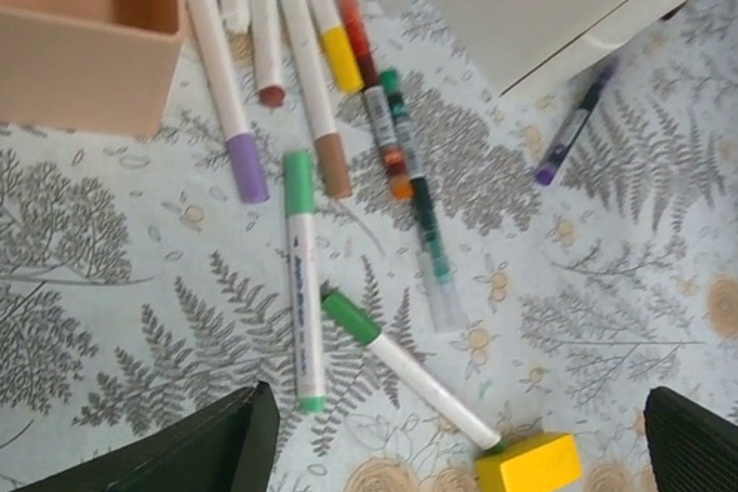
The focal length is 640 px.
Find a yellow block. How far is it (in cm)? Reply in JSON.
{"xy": [522, 473], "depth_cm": 32.5}
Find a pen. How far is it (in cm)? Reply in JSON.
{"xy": [300, 187], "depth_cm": 30.1}
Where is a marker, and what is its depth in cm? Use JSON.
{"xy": [239, 122], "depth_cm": 28.7}
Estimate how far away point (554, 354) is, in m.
0.376
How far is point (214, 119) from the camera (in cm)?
29.3
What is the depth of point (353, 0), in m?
0.327
